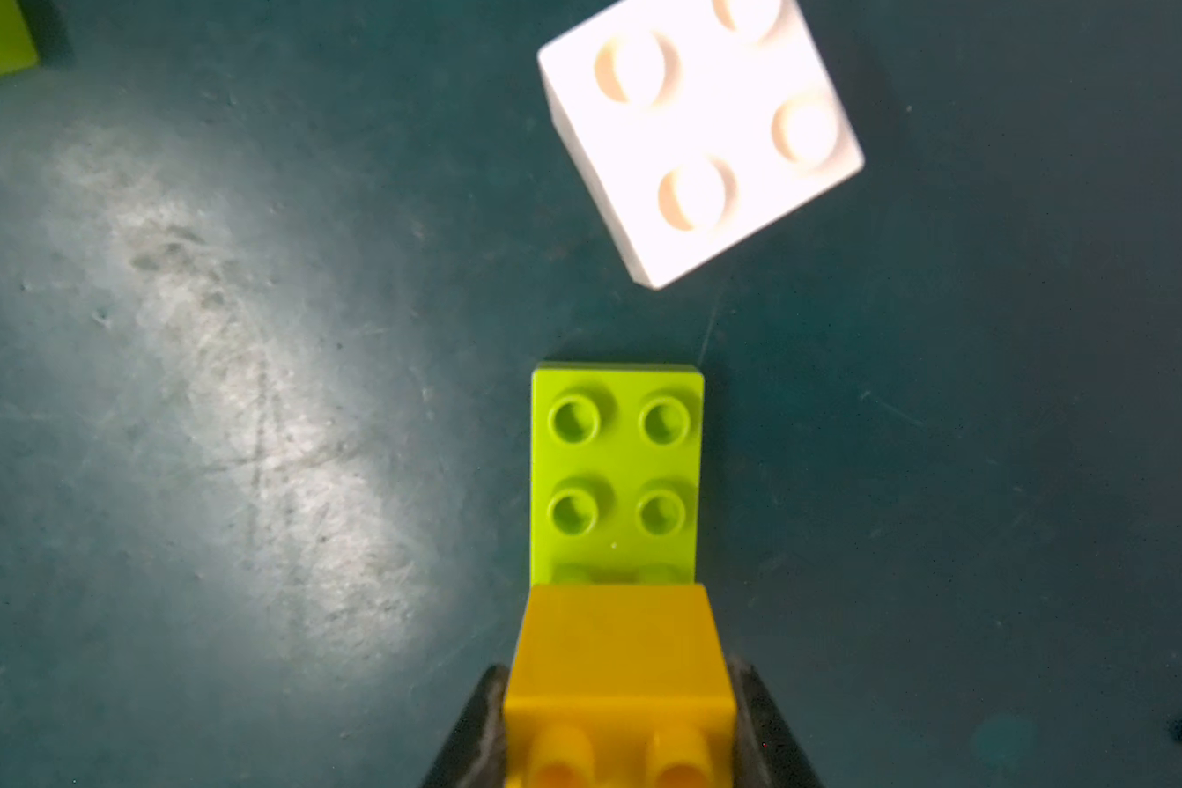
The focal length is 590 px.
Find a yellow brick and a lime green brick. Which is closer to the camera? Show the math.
Yellow brick: pixel (621, 703), depth ≈ 7.9 cm
Lime green brick: pixel (616, 421), depth ≈ 10.9 cm
Compare the depths: 7.9 < 10.9
Answer: yellow brick
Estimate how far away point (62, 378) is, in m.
0.116
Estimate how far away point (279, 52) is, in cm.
11.2
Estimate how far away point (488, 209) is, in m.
0.117
